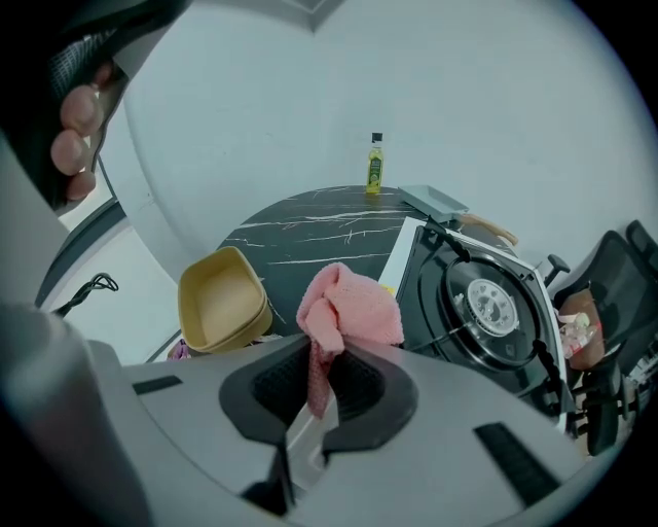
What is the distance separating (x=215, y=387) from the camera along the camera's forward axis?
40 millimetres

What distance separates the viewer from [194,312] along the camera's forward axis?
185 mm

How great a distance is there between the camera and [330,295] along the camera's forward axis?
10.2 centimetres

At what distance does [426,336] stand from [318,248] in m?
0.249

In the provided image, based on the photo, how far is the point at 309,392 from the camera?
0.289 feet

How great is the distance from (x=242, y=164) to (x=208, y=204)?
0.218 m

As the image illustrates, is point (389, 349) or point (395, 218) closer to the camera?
point (389, 349)

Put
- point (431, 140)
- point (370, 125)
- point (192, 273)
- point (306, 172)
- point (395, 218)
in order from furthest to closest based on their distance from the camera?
point (306, 172)
point (370, 125)
point (431, 140)
point (395, 218)
point (192, 273)

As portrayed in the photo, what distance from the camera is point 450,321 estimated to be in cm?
10.3

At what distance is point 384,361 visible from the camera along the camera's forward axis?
65 mm

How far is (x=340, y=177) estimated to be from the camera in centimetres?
90.7

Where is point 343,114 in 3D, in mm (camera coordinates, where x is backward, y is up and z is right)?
(-662, 788, 90)

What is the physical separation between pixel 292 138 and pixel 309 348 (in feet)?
2.990

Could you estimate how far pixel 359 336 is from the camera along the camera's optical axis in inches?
3.80

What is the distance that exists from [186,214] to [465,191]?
1202 millimetres

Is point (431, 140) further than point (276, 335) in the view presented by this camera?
Yes

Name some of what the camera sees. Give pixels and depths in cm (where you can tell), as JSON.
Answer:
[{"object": "cloth", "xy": [350, 309], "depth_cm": 9.9}, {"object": "stove", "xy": [483, 309]}]

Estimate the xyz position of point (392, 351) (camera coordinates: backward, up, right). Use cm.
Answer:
(-7.6, -5.2, 3.6)
